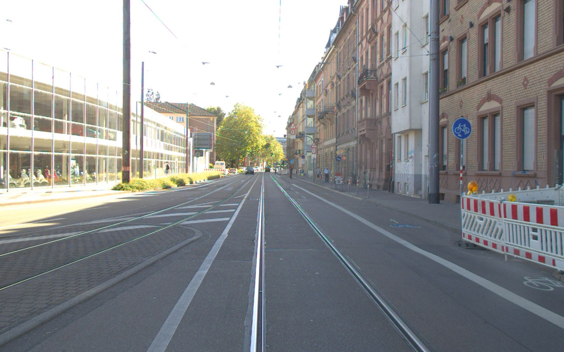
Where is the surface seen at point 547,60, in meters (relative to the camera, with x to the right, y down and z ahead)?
(7.63, -3.18, 14.90)

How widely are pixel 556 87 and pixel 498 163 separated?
443 centimetres

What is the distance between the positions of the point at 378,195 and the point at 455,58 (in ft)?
28.5

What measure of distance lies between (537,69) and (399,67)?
1361 centimetres

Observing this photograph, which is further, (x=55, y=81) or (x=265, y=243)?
(x=55, y=81)

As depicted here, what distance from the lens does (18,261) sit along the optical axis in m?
8.03

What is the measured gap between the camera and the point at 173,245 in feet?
31.0

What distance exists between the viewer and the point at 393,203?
21.3 m

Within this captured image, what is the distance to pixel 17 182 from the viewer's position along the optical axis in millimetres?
29924

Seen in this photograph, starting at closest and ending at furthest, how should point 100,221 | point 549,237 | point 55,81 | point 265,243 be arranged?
point 549,237
point 265,243
point 100,221
point 55,81

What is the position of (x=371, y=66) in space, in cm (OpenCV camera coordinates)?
(682, -801, 3986)

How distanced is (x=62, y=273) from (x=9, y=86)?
27.6 meters

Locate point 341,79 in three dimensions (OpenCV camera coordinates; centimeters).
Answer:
(627, -974, 5481)

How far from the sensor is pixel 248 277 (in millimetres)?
7147

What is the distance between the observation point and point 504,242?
967cm

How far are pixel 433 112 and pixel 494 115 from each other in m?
3.80

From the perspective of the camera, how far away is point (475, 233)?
11.0 meters

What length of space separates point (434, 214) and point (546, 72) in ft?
16.8

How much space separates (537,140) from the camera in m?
15.5

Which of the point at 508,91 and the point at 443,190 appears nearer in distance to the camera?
the point at 508,91

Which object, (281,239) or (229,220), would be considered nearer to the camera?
(281,239)

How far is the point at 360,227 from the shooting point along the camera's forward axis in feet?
44.4

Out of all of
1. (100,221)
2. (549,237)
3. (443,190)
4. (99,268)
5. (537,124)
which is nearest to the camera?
(99,268)
